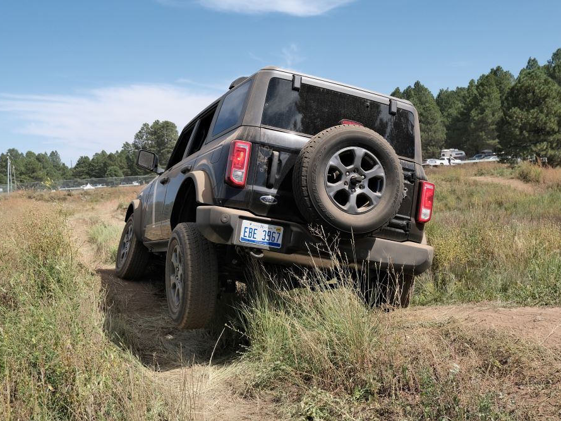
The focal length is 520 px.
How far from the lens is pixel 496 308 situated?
4181 mm

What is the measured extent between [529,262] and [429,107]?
5745 centimetres

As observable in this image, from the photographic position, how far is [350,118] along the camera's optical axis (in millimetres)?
4149

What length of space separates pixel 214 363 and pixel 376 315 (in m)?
1.36

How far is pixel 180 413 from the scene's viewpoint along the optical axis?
279 cm

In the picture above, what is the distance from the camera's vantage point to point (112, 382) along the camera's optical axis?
9.82 ft

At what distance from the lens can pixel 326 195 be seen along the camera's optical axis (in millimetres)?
3400

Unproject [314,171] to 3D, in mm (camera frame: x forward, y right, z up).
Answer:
(3366, 221, 254)

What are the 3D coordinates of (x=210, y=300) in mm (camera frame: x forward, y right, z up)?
(3632, -490, -632)

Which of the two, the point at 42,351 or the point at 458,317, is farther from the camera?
the point at 458,317

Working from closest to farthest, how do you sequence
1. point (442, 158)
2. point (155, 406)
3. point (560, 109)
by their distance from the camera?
point (155, 406) → point (560, 109) → point (442, 158)

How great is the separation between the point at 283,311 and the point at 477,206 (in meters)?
11.1

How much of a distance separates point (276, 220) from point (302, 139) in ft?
2.16

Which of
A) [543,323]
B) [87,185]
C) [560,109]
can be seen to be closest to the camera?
[543,323]

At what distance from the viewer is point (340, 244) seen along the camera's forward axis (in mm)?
3611

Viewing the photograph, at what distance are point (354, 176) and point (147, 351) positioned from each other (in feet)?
7.50

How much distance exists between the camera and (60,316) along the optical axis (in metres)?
3.46

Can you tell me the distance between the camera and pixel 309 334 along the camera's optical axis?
327 cm

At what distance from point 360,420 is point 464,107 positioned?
5691cm

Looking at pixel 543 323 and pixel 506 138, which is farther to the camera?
pixel 506 138

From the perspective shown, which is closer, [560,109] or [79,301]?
[79,301]

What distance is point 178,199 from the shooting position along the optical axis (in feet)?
14.8

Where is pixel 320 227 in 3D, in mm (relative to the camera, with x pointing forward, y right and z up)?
(3467, 270, -112)
